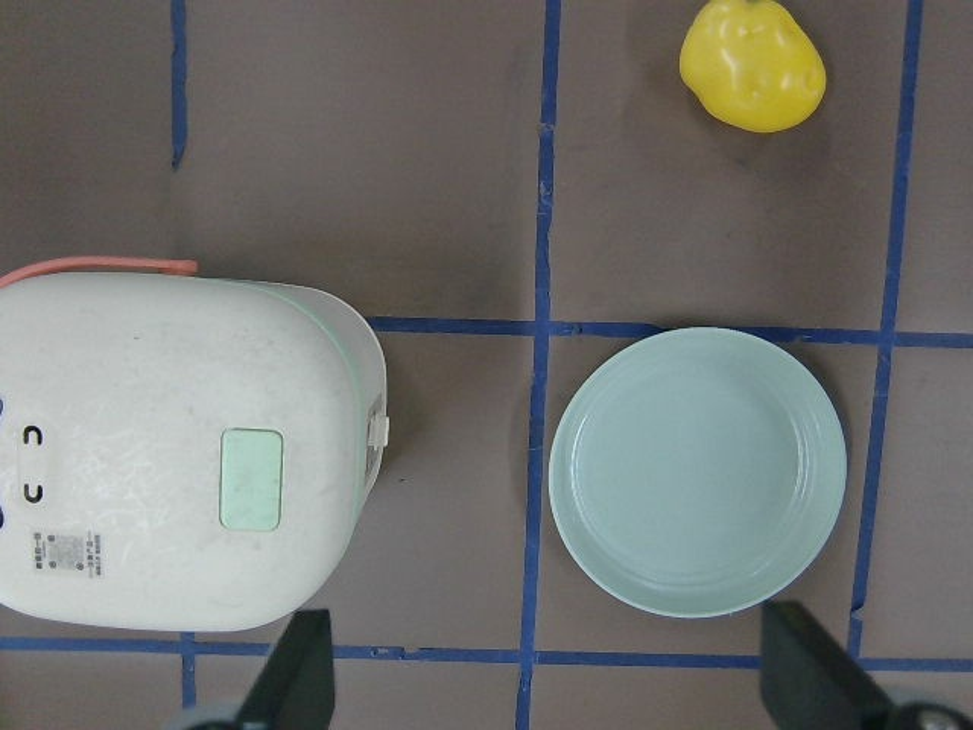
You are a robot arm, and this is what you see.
(1) What forward advance puts the fingertips level with the button? A rough figure will do.
Solution: The forward distance from the fingertips along the gripper's pointing direction to the button is 144mm.
(2) lateral offset of the button from the gripper fingers? A rough figure will do.
Solution: In the left-right direction, the button is displaced from the claw by 114mm left.
